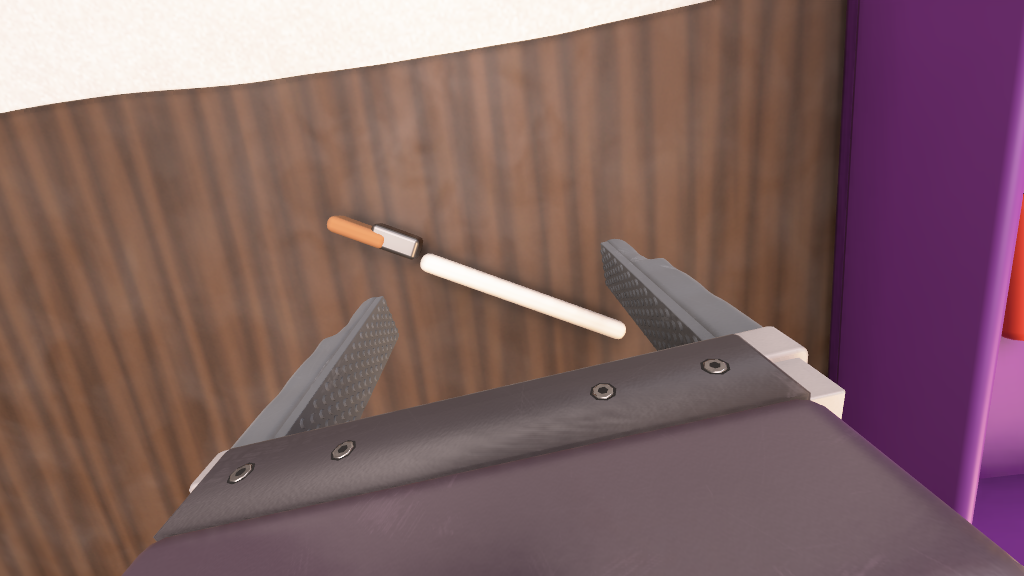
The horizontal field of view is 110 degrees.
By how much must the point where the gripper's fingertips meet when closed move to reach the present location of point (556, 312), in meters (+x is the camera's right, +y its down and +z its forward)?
(0.036, 0.014, 0.045)

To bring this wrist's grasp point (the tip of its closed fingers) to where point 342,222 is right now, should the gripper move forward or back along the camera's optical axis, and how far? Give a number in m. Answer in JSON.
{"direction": "forward", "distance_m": 0.028}

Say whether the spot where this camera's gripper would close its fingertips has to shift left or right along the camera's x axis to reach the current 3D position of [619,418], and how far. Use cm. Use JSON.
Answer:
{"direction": "right", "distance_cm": 2.6}

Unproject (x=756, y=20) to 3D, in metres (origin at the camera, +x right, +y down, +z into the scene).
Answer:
(0.140, -0.153, 0.208)

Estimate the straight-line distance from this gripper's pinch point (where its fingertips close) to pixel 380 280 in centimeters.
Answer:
9.5

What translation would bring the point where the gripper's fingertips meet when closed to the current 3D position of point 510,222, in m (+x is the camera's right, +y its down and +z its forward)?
(0.007, -0.043, 0.046)

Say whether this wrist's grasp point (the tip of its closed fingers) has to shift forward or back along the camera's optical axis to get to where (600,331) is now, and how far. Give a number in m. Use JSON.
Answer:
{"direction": "forward", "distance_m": 0.049}

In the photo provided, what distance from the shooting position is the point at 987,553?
0.034 metres

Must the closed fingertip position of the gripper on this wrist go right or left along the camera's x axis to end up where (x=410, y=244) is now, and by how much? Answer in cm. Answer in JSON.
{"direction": "left", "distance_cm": 5.3}

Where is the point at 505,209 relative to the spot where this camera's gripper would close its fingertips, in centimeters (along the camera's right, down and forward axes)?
(0.4, -5.1, 4.4)

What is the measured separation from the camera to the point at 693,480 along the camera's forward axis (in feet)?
0.155

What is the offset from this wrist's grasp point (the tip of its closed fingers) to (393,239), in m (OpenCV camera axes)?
(-0.063, -0.030, 0.032)

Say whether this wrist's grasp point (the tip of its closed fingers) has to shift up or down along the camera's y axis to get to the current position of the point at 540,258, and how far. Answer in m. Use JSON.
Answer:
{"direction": "up", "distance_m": 0.020}

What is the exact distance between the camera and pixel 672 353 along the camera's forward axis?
72 mm

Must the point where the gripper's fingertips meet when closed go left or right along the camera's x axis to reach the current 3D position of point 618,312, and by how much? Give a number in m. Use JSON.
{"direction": "right", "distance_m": 0.080}

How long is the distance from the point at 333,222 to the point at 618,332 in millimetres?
187

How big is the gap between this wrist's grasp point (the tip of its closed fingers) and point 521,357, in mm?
82

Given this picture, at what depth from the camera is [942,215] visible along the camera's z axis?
0.170 m
